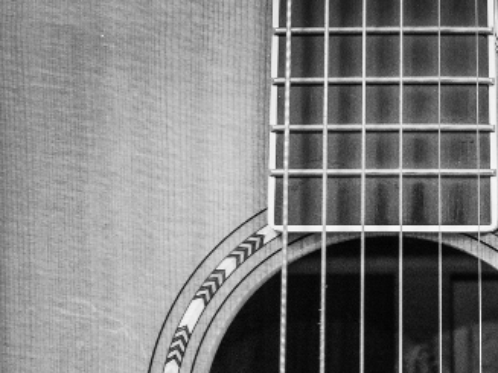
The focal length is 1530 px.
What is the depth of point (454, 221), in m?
0.399
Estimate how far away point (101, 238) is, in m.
0.406
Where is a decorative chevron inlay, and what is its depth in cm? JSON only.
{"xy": [197, 317], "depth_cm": 40.2}
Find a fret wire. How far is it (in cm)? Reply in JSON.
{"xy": [383, 172], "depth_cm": 40.0}
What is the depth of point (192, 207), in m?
0.406
